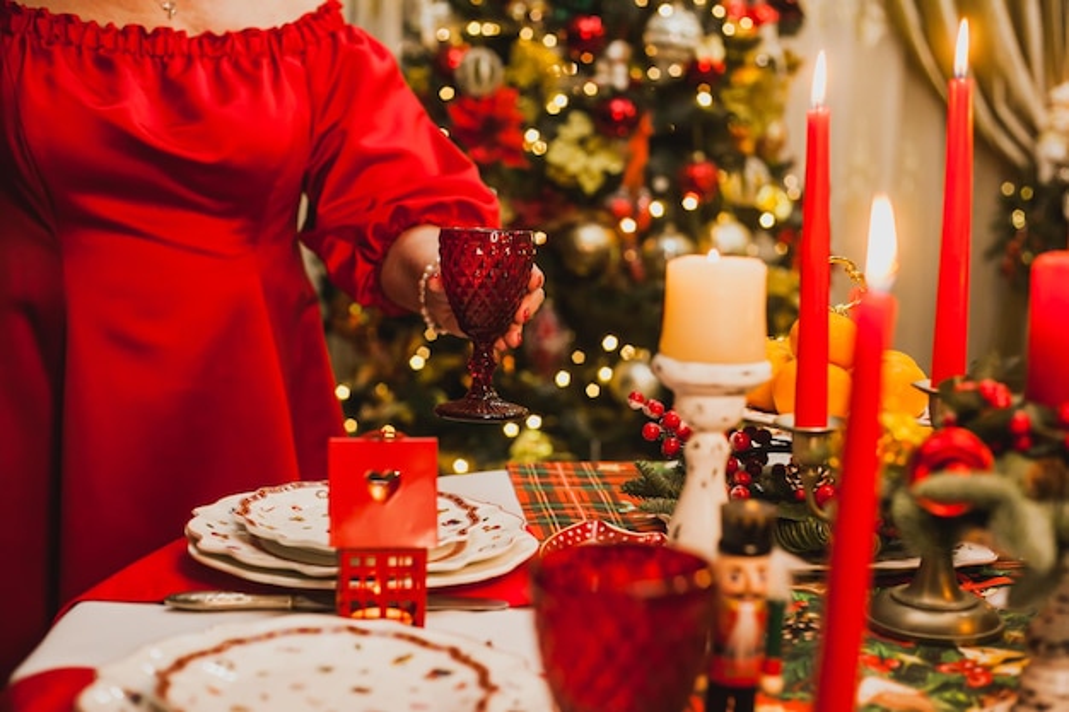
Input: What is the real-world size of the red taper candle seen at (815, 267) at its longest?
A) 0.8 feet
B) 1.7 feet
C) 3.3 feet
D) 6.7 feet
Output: A)
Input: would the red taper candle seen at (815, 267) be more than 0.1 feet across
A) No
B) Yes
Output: A)
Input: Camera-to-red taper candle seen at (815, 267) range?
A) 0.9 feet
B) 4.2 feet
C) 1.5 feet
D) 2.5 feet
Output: B)
